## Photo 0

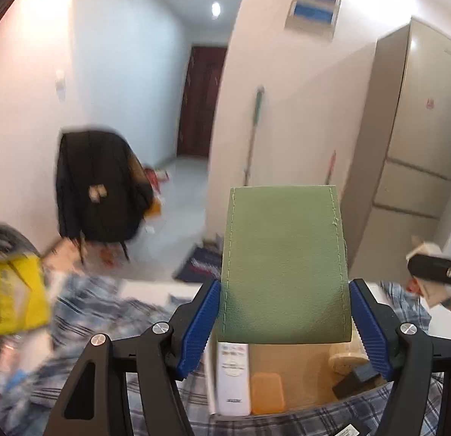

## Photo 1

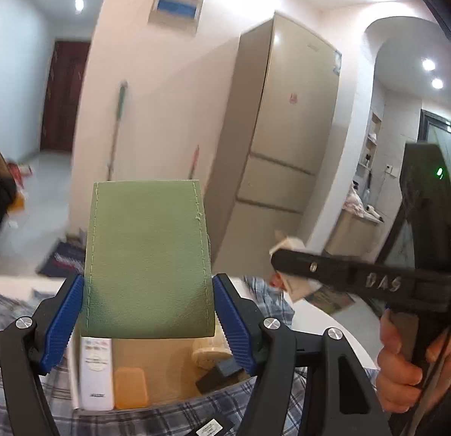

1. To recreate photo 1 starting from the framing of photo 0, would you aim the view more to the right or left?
right
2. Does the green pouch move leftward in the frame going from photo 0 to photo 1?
yes
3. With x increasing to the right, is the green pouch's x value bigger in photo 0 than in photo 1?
yes
